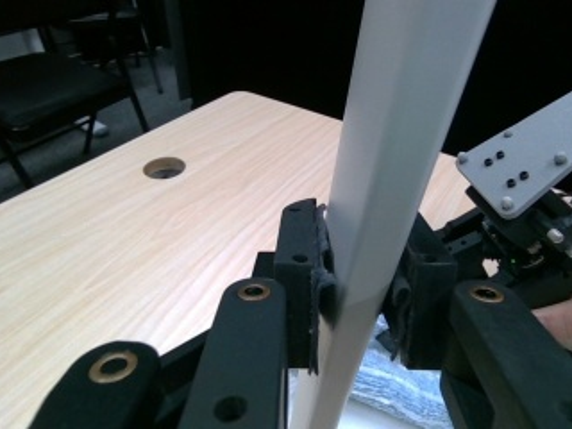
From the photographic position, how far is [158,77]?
217.8 cm

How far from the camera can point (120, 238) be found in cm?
39.2

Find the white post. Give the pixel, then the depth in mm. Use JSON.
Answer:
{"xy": [385, 179], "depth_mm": 64}

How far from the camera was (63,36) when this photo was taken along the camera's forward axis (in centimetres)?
220.2

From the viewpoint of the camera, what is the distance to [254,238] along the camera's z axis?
392 mm

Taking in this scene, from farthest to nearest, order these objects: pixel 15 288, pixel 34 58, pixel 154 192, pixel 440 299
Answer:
1. pixel 34 58
2. pixel 154 192
3. pixel 15 288
4. pixel 440 299

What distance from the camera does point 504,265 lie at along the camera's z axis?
8.75 inches

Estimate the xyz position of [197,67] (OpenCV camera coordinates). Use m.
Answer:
(-0.353, -0.594, 1.591)

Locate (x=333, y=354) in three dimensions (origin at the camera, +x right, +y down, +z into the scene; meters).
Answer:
(0.011, 0.033, 0.090)

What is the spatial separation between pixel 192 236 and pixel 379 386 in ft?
0.757

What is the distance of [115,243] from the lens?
0.386 m

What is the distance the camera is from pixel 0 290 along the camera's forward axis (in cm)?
34.4

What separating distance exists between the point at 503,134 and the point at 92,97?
1.184m

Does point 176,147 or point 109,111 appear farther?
point 109,111

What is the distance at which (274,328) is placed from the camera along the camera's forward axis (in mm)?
64

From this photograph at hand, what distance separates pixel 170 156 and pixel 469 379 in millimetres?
488

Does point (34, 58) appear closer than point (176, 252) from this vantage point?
No

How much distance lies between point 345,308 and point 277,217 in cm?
33.8
